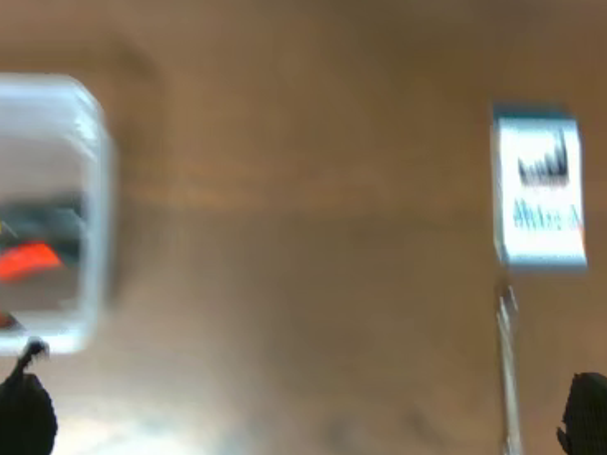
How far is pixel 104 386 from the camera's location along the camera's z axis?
452mm

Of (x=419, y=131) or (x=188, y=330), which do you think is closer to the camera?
(x=188, y=330)

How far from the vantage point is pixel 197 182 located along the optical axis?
0.476 m

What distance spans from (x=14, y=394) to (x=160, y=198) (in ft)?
1.300

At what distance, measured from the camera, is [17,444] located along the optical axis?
0.087m

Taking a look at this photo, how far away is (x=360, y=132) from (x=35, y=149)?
0.946 feet

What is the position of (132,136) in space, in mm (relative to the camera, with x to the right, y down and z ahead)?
(-151, -81, 473)

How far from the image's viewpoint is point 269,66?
492mm

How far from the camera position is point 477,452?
1.575 ft

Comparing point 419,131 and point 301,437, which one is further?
point 419,131

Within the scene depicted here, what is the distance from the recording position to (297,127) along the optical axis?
0.489 meters

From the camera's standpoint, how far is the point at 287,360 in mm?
470

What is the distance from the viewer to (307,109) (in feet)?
1.614

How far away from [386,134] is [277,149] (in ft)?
0.336

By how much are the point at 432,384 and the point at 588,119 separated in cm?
29.9

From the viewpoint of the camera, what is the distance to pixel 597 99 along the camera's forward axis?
1.718 feet

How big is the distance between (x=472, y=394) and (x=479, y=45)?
13.00 inches

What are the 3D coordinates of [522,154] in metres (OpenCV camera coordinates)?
(0.200, -0.067, 0.487)

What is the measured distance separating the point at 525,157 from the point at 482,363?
7.57 inches

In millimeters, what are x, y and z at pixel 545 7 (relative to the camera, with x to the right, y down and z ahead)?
(241, -219, 526)

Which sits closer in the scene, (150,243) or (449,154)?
(150,243)
